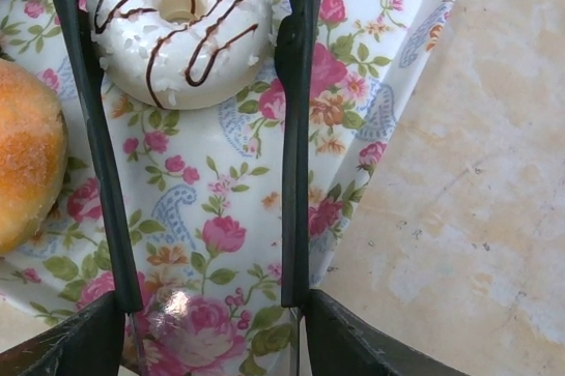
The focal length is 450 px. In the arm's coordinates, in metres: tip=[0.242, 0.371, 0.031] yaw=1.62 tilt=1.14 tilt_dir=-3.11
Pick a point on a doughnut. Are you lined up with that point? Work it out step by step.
Doughnut: pixel (182, 39)
Spot straight below the gripper: (214, 306)
Offset right in the image ≈ -0.012 m
Offset up in the image ≈ 0.082 m
Image right, in the arm's axes = (cos(yaw), sin(yaw)) = (cos(1.62), sin(1.62)) = (-0.049, 0.999)
Image up, in the arm's axes = (-sin(yaw), cos(yaw)) = (-0.999, -0.049)
Move = offset right · image right + offset up · image up = -0.012 · (-0.049, 0.999) + 0.082 · (-0.999, -0.049) = (-0.081, -0.016) m
Goal = tip + move = (0.242, 0.371) + (-0.081, -0.016) = (0.161, 0.355) m
Length of the move = √((-0.081)² + (-0.016)²) = 0.083 m
Lined up (within 0.02 m)? 0.083 ≥ 0.02, so no
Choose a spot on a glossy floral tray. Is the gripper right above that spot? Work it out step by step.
Glossy floral tray: pixel (200, 155)
Spot straight below the gripper: (214, 306)
Offset right in the image ≈ -0.006 m
Offset up in the image ≈ 0.058 m
Image right, in the arm's axes = (cos(yaw), sin(yaw)) = (cos(1.62), sin(1.62)) = (-0.049, 0.999)
Image up, in the arm's axes = (-sin(yaw), cos(yaw)) = (-0.999, -0.049)
Move = offset right · image right + offset up · image up = -0.006 · (-0.049, 0.999) + 0.058 · (-0.999, -0.049) = (-0.058, -0.009) m
Goal = tip + move = (0.242, 0.371) + (-0.058, -0.009) = (0.184, 0.362) m
Length of the move = √((-0.058)² + (-0.009)²) = 0.059 m
Lined up (within 0.02 m)? 0.059 ≥ 0.02, so no
